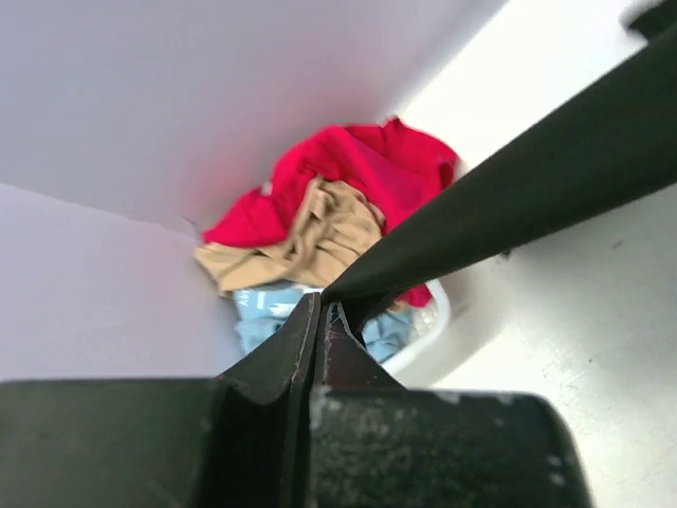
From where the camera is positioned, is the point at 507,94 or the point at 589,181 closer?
the point at 589,181

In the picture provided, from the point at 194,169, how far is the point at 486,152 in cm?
40.9

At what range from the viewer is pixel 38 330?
409 mm

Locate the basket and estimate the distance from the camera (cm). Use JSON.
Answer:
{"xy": [443, 309], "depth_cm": 42.3}

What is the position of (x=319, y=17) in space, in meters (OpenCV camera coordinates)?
(-0.020, -0.301, 0.515)

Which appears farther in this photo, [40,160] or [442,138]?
[442,138]

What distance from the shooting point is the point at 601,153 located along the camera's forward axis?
0.109 m

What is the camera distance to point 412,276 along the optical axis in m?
0.132

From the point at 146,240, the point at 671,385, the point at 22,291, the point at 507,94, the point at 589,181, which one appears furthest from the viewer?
the point at 146,240

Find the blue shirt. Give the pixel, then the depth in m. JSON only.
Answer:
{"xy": [259, 307], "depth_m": 0.586}

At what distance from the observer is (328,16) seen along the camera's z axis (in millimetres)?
519

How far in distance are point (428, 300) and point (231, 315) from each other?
0.302m

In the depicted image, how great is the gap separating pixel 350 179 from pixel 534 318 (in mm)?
314

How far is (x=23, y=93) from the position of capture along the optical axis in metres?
0.440

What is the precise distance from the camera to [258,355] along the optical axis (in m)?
0.092

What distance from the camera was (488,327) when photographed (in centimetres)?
49.2

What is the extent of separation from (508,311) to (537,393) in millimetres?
93

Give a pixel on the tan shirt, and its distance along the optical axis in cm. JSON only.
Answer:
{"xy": [317, 228], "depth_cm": 63.1}

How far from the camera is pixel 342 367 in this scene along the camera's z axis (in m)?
0.084

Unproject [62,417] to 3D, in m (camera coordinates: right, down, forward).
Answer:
(-0.021, 0.012, 0.032)
